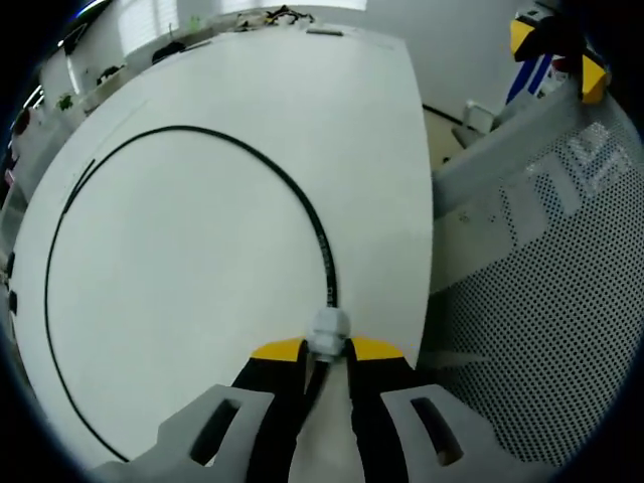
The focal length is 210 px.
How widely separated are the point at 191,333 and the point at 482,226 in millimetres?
235

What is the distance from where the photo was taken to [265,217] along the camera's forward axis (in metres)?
0.156

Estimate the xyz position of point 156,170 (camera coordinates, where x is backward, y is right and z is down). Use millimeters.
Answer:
(-170, -187, -80)

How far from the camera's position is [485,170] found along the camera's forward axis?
5.68 inches

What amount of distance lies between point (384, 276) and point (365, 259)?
0.018 m

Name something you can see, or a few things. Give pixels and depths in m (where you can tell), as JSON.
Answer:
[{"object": "white cable gland", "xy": [329, 330]}, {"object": "white table", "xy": [202, 292], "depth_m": 0.126}]

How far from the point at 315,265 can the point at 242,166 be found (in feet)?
0.379

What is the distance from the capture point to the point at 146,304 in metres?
0.114

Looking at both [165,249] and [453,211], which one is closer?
[165,249]

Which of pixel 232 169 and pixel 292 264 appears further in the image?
pixel 232 169

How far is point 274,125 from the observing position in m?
0.210

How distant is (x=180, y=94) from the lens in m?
0.262

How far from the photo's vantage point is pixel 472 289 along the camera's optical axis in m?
0.138

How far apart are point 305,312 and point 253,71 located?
434 mm

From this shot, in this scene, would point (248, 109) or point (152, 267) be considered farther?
point (248, 109)

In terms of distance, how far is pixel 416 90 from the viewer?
0.318 meters

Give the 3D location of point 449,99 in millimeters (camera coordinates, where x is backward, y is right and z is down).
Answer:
(-1634, 1338, -1565)

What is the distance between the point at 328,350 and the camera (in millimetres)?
109
